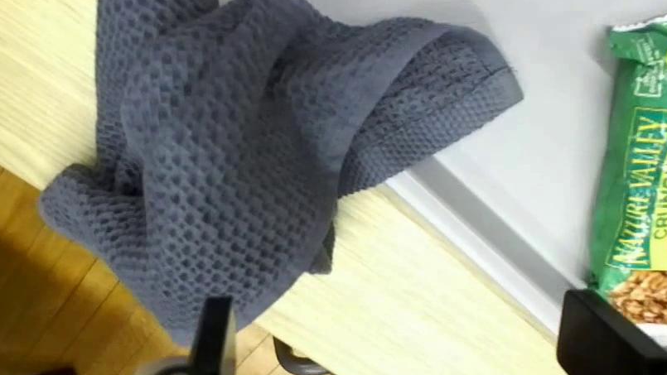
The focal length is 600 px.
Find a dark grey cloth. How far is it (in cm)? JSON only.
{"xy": [221, 153], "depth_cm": 18.4}
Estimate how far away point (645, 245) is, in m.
0.243
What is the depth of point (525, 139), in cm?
25.6
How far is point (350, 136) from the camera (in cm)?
23.2
